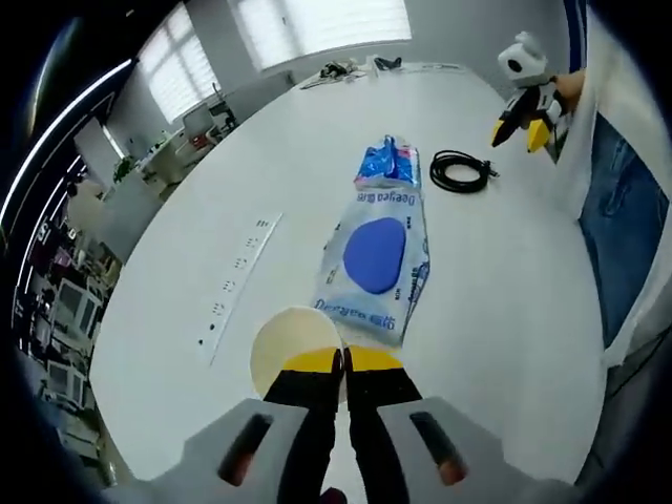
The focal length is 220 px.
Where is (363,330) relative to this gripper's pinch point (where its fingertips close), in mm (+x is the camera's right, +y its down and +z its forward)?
(26, 39, 108)

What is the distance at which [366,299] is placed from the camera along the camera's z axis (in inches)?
9.59

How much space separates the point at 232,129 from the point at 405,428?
9.247 feet

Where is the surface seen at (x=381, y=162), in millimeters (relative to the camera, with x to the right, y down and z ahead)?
(69, -155, 370)

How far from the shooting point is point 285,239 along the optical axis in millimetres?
338

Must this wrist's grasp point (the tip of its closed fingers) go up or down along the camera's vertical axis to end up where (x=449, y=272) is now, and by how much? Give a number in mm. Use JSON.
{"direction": "up", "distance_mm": 22}

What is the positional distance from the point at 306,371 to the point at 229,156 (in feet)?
2.472

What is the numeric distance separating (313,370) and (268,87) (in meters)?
1.615

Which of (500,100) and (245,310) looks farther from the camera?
(500,100)

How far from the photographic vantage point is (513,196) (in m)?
0.282

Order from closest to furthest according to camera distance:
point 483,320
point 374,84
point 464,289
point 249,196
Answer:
point 483,320, point 464,289, point 249,196, point 374,84

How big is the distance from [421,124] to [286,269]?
1.544 ft

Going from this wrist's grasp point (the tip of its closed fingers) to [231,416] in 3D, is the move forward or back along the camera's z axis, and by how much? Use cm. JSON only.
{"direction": "back", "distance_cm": 7.9}

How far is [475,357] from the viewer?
7.16 inches

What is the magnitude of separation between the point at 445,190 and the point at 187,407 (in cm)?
53.1

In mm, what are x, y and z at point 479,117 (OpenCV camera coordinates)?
(388, -375, 457)

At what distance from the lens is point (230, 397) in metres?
0.209

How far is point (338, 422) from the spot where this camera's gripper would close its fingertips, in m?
0.138

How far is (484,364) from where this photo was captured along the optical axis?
6.84 inches

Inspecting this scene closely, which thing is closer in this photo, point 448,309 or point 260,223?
point 448,309

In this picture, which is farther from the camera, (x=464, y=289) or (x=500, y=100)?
(x=500, y=100)

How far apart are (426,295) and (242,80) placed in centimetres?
297.7

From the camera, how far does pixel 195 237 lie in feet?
1.357

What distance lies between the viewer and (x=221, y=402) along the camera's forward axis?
0.205m

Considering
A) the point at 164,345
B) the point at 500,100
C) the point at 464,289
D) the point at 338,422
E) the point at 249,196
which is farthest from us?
the point at 500,100

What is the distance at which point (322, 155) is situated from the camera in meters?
0.463

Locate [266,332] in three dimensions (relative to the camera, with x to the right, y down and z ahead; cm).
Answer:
(-5.0, 5.4, 13.0)
